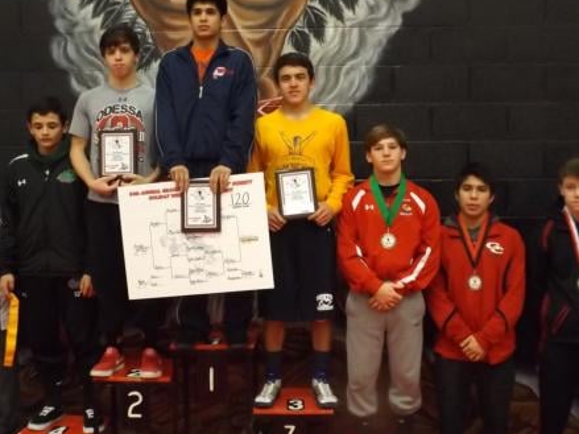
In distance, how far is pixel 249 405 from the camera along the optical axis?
2.88 meters

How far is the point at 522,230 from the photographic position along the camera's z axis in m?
3.39

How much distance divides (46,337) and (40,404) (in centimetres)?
55

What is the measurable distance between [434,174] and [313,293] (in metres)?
1.00

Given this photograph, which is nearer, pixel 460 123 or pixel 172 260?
pixel 172 260

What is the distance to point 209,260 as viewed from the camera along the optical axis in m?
2.78

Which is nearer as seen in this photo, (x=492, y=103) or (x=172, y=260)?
(x=172, y=260)

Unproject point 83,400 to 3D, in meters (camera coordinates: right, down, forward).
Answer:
(-1.00, 0.89, 3.11)

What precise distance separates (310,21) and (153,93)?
930mm

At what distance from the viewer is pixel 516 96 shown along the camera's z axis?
133 inches

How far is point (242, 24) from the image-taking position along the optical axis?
3319mm

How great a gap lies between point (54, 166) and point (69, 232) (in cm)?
32

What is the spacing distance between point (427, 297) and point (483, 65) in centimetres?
126

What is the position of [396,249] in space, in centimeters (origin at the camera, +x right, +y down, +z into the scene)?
(47, 15, 288)

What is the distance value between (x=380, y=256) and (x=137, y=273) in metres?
1.07

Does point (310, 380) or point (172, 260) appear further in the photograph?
point (310, 380)

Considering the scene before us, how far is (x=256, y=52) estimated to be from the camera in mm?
3327

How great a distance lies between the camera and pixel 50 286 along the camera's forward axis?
2.99m

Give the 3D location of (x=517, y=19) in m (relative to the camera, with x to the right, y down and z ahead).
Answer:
(1.17, -1.02, 3.36)

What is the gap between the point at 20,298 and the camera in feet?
10.1

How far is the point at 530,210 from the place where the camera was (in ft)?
11.1
